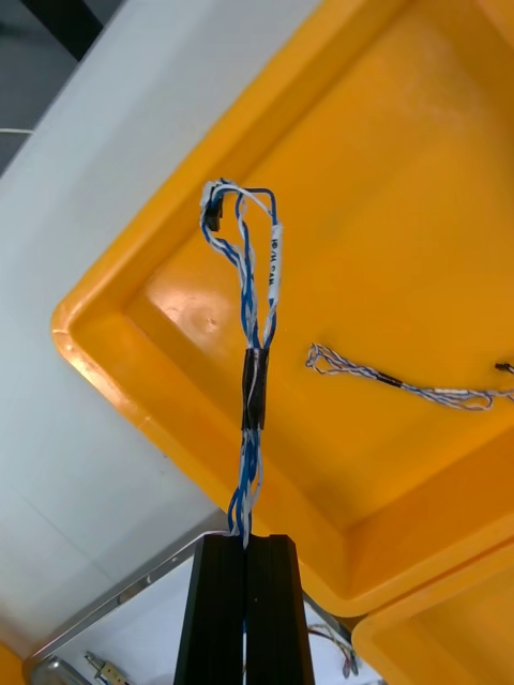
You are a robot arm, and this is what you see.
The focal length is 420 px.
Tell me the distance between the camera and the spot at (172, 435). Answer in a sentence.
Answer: It's 28.8 cm away.
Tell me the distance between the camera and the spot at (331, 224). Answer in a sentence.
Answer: It's 29.1 cm away.
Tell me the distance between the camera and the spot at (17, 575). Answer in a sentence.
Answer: It's 45.1 cm away.
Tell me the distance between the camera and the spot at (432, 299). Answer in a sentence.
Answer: It's 29.4 cm away.
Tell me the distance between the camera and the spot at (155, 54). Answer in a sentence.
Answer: It's 28.4 cm away.
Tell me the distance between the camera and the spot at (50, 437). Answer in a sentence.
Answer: It's 39.0 cm away.
